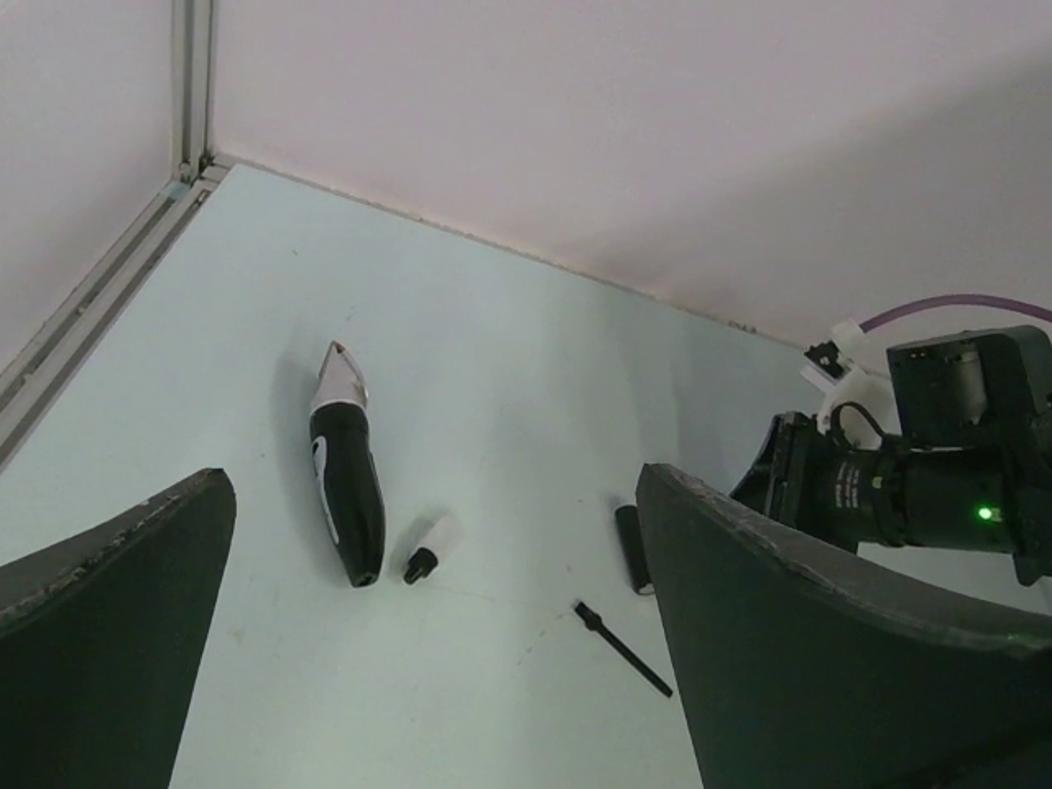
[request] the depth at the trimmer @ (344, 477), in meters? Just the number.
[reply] 0.458
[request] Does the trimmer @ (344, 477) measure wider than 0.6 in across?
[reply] Yep
